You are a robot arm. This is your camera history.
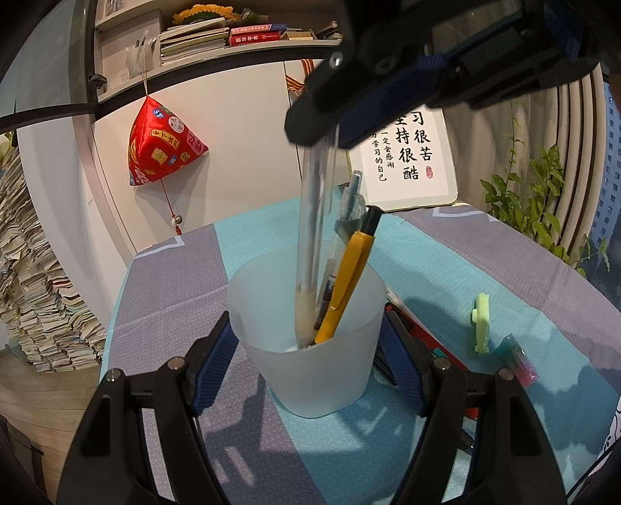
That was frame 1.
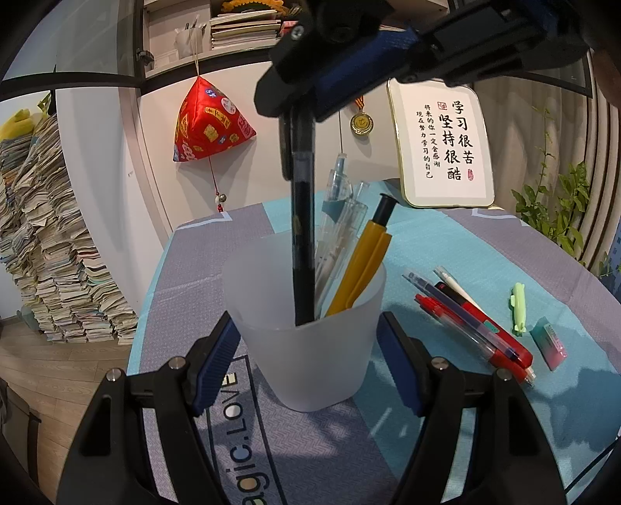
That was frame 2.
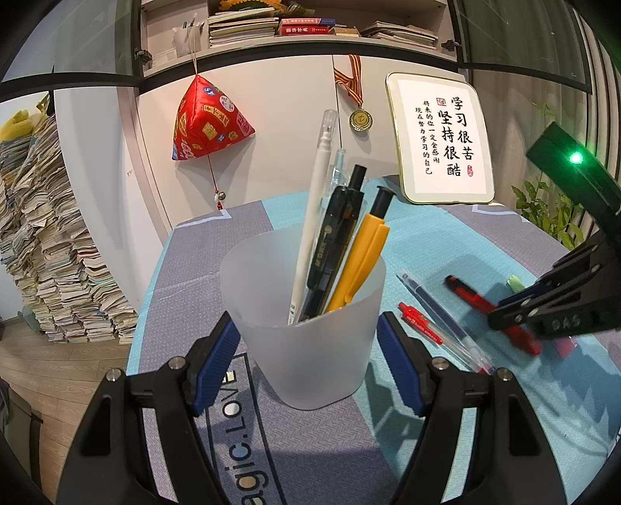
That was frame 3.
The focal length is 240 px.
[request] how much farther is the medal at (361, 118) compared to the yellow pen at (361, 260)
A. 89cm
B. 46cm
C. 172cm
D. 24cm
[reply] B
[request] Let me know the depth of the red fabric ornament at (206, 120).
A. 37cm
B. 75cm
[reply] A
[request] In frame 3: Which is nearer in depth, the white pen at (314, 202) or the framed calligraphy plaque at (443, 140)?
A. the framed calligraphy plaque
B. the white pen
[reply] B
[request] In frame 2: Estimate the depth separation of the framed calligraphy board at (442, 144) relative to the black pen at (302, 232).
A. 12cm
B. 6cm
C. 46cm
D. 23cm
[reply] D
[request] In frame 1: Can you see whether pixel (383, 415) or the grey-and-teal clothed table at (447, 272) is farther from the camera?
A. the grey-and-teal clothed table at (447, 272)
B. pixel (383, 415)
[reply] A
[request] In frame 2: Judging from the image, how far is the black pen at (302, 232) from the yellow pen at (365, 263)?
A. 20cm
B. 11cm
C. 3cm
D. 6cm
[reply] C
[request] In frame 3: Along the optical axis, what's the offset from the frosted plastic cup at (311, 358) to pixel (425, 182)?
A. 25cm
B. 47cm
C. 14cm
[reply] A
